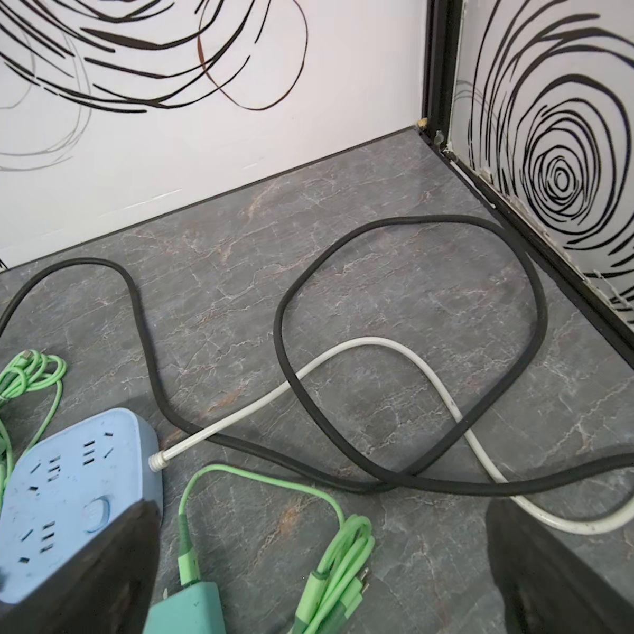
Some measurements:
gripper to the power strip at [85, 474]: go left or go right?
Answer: left
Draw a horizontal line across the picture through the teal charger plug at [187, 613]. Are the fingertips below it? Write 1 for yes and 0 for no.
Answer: 0
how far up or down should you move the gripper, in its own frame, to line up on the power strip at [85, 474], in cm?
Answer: 11.0 down
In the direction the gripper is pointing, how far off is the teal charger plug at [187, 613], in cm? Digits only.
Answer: 4.1
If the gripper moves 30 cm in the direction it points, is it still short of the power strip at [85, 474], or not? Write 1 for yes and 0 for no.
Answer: 0
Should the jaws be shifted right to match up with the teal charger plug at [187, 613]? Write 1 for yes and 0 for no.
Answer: 0
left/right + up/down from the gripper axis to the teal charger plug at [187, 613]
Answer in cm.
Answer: 7.3 left and 13.0 down
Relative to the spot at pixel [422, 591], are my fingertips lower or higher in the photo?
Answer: higher
